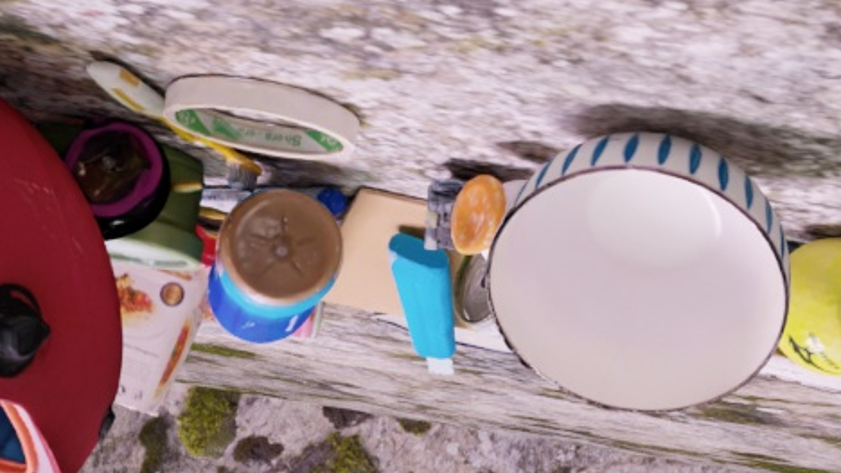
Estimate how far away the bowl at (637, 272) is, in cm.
66.1
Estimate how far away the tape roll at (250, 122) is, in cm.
72.2
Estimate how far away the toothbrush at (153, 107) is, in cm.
77.2
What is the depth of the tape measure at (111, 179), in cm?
81.7
